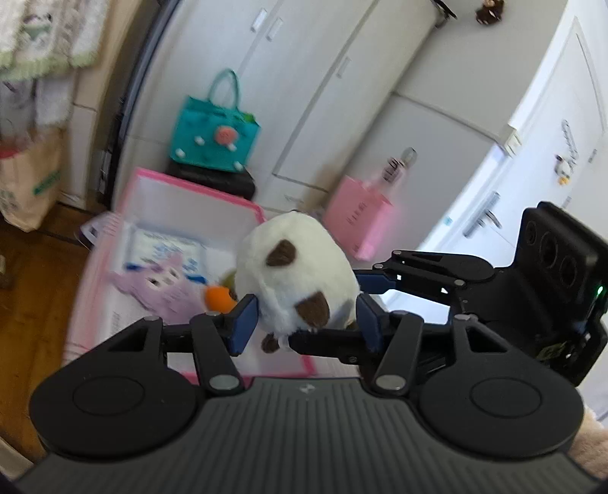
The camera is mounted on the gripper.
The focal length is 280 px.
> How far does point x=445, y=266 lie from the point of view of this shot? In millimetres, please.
197 mm.
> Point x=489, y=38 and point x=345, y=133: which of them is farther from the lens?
Point x=345, y=133.
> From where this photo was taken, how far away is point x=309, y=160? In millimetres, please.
1346 mm.
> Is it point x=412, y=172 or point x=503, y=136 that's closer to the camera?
Point x=503, y=136.
